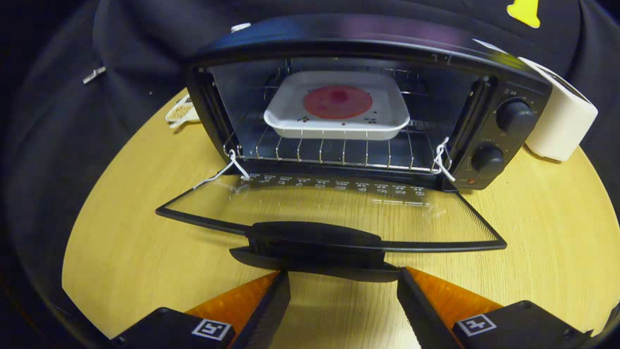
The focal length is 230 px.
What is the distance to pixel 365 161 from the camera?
0.22m

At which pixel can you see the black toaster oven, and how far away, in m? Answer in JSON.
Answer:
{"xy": [367, 107], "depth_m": 0.254}

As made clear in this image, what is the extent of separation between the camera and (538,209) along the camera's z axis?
196 mm

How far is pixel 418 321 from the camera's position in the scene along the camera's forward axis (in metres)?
0.09

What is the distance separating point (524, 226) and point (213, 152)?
0.45 meters

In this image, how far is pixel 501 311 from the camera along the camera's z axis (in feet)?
0.18

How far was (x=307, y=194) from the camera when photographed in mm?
256

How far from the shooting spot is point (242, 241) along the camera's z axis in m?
0.23

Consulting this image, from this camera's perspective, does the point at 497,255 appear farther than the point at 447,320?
Yes

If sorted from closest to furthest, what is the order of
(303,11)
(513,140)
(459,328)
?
1. (459,328)
2. (513,140)
3. (303,11)

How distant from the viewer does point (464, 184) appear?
0.21m

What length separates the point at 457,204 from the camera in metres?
0.22

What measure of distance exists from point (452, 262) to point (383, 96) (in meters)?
0.24

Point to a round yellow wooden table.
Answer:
(119,255)

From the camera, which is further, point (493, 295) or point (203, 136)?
point (203, 136)

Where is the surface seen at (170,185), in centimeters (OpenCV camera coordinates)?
(-20.7, 1.7, 29.7)

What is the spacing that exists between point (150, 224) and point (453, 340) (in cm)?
34.3

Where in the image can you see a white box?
(561, 121)

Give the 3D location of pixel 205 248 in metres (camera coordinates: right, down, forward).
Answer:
(-0.119, 0.091, 0.228)

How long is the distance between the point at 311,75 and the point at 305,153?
0.17 metres
